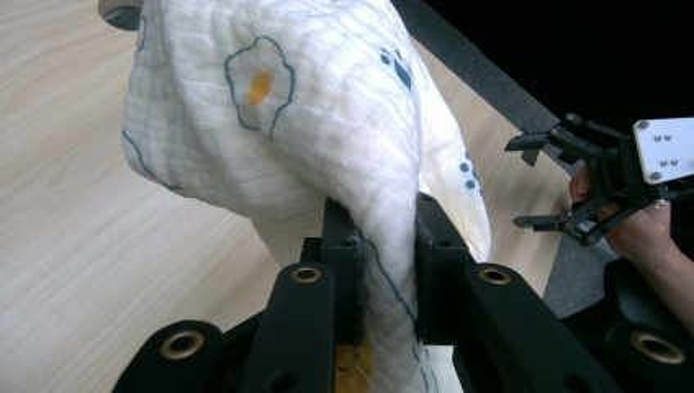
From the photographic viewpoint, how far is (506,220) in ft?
1.362

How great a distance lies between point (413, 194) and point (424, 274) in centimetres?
1.9

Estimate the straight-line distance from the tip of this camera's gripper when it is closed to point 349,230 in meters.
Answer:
0.031

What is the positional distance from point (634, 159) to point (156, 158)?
38.4 cm

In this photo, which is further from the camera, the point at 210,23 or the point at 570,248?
the point at 570,248

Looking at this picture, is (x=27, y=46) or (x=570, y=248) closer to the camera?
(x=27, y=46)

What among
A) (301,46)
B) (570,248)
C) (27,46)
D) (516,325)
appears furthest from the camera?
(570,248)

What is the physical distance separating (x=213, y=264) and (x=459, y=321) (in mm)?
246

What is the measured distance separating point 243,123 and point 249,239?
0.226 meters

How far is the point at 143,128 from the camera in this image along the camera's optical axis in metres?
0.102

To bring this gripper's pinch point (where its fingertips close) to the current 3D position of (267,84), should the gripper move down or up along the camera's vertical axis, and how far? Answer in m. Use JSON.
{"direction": "up", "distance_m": 0.034}

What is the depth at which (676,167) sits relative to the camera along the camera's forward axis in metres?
0.286

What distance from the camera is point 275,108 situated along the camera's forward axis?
0.083 metres

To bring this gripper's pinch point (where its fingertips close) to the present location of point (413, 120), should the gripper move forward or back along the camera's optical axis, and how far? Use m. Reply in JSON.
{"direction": "back", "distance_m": 0.025}

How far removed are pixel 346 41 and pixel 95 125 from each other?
0.951ft

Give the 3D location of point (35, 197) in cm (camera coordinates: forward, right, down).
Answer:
(25.6, -22.7, 0.0)

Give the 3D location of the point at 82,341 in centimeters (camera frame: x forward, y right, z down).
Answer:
(23.7, -17.8, 9.7)

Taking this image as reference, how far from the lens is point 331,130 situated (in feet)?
0.258

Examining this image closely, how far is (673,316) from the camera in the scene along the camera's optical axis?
41.3 cm

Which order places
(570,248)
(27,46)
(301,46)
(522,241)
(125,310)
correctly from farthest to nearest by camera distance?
(570,248) > (522,241) > (27,46) > (125,310) > (301,46)

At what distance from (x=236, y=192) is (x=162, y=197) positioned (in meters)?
0.224

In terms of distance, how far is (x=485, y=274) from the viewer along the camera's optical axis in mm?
73

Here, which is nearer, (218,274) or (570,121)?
(218,274)

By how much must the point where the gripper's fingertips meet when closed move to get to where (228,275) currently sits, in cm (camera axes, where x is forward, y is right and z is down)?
(17.1, -10.5, 5.6)

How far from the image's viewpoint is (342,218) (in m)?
0.088

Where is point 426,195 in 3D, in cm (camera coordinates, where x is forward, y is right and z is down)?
(9.9, 2.2, 0.0)

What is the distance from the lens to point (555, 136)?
1.195 feet
